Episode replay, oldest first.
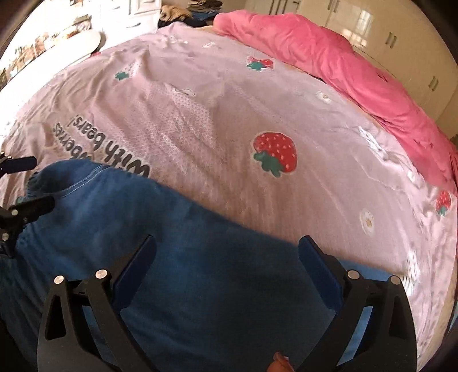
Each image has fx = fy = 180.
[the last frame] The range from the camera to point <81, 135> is 0.160 m.
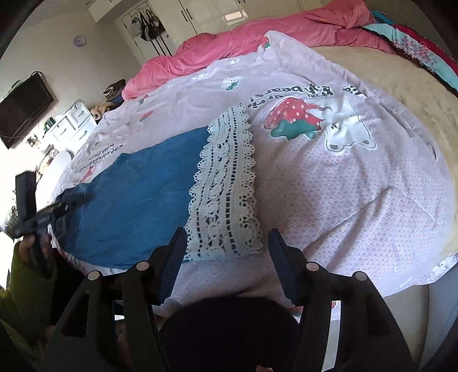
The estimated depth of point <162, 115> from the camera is 0.435 m.
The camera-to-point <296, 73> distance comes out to 0.299 m.
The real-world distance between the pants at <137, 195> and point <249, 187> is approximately 0.161 m.
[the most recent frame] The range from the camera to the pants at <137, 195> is 0.221 m.
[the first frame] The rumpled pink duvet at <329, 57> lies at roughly 0.341 m from the camera.
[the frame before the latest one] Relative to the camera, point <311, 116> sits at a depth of 0.244 m.
